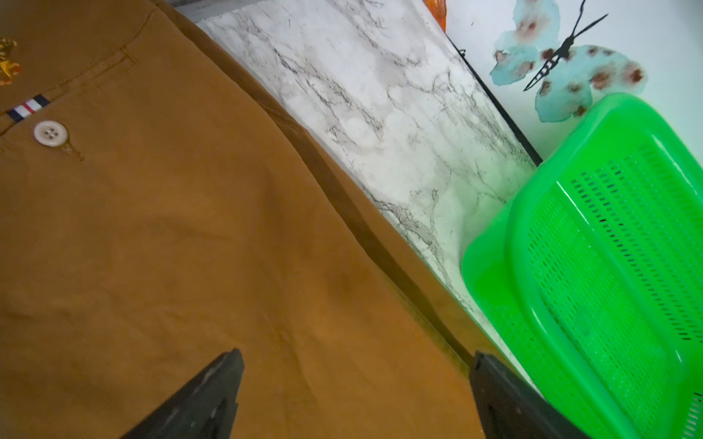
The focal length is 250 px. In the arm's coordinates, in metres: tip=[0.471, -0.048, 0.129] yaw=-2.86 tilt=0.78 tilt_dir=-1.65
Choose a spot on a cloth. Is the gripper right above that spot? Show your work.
Cloth: at (191, 236)
Going straight down, the gripper lands at: (314, 330)
Error right in the picture ~ -0.081 m
Error up in the picture ~ 0.056 m
Picture right, in the arm's axes = (cos(yaw), sin(yaw)) = (cos(-2.86), sin(-2.86)) = (-0.961, -0.278)
Picture up, in the arm's axes = (-sin(yaw), cos(yaw)) = (0.278, -0.961)
Move = error right * picture right + error up * picture up = -0.081 * (-0.961, -0.278) + 0.056 * (0.278, -0.961) = (0.093, -0.031) m
Target = tip + move = (0.471, -0.048) + (0.093, -0.031) = (0.564, -0.079) m
Distance to move = sqrt(0.093**2 + (-0.031)**2) = 0.098 m
Lined up (within 0.02 m)? 0.098 >= 0.02, so no
